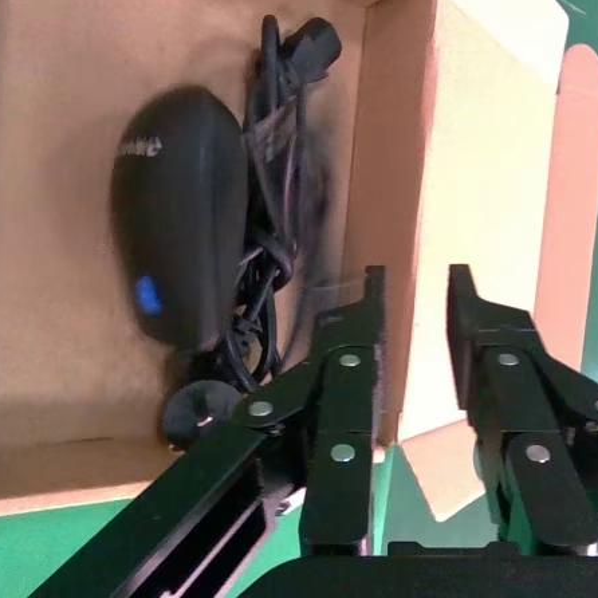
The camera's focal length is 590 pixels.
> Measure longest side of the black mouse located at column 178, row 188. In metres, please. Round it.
Approx. 0.10 metres
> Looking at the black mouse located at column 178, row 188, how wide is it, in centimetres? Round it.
Approx. 5 centimetres
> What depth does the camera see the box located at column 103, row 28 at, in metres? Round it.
Approx. 0.23 metres
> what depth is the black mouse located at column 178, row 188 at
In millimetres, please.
Approx. 206 millimetres
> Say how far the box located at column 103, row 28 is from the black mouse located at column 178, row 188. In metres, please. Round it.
Approx. 0.09 metres
